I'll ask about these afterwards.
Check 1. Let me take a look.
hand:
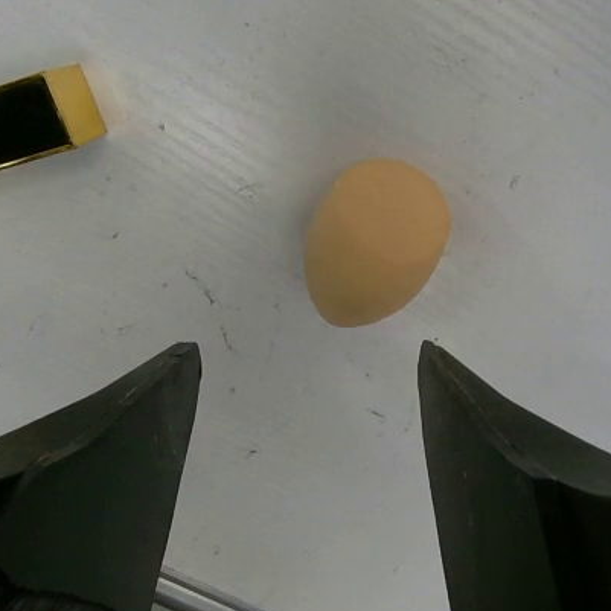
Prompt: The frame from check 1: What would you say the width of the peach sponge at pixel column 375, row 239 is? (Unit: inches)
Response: 1.6 inches

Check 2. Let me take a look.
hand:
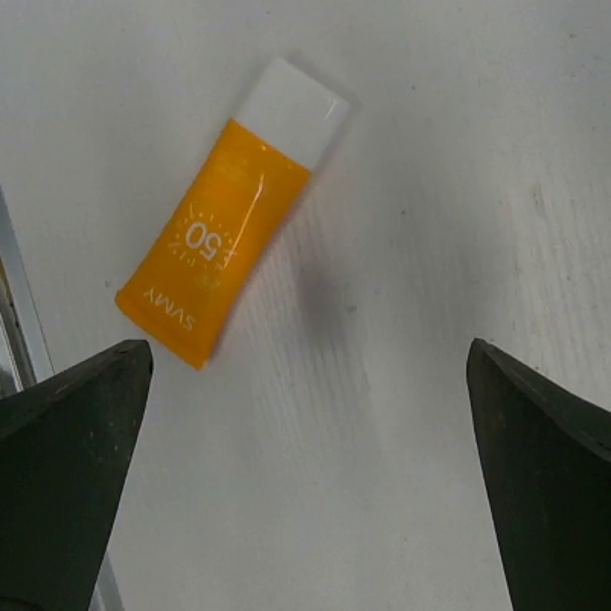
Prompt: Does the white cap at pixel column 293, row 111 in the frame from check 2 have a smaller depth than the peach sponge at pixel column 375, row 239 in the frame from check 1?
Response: nope

